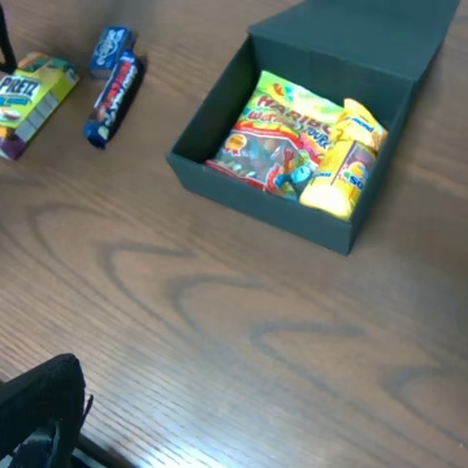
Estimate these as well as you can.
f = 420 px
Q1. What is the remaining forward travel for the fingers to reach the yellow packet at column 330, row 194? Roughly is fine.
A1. 32 centimetres

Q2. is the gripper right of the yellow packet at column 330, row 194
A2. no

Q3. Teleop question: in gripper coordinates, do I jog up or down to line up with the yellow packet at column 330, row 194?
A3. down

